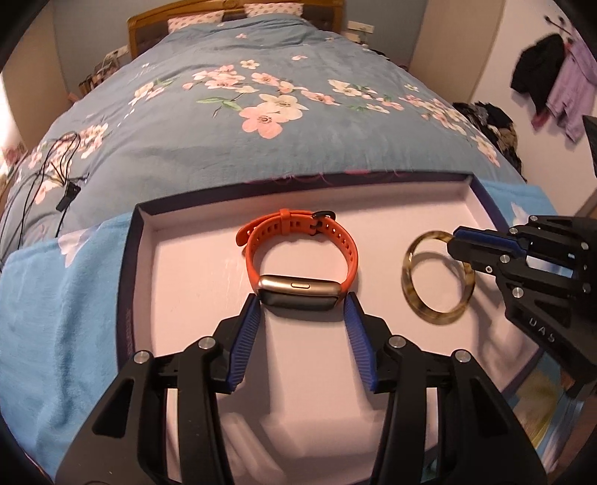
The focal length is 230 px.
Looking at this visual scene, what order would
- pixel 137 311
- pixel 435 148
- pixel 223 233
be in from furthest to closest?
pixel 435 148 > pixel 223 233 > pixel 137 311

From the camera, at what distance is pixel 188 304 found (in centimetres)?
13.0

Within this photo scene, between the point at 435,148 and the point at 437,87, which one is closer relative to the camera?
the point at 435,148

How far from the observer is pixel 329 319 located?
0.438 feet

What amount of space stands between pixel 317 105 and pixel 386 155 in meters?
0.18

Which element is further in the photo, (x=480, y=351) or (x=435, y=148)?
(x=435, y=148)

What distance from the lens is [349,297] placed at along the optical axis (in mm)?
120

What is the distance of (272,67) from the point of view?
1.872 feet

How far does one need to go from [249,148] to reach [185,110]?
0.525 feet

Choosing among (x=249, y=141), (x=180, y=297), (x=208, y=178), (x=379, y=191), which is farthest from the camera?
(x=249, y=141)

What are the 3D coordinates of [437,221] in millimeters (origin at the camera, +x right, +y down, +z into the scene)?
(124, -17, 184)

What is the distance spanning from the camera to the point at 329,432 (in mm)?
97

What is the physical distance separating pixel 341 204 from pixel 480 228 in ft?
0.49

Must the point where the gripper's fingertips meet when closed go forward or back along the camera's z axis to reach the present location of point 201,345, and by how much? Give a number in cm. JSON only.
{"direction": "back", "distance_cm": 5.7}

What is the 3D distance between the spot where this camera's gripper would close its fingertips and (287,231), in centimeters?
5.0

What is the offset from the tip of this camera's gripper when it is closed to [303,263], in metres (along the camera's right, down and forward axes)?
(0.001, -0.020, 0.020)

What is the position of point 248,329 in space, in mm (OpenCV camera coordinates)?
(-25, 41, 99)

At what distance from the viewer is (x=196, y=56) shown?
555 mm

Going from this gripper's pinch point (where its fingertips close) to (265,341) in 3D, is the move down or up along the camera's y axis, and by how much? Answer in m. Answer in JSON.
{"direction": "down", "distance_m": 0.024}

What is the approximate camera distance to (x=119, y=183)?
255 millimetres

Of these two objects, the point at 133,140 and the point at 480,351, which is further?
the point at 133,140

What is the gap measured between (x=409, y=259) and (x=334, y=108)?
15.47 inches

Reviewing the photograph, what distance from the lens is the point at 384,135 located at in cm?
37.8

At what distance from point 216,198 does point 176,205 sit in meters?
0.03

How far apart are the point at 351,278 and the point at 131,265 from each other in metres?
0.14

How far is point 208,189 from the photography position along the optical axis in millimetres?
144

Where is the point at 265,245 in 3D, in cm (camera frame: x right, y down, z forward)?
(-2.4, 0.3, 15.5)
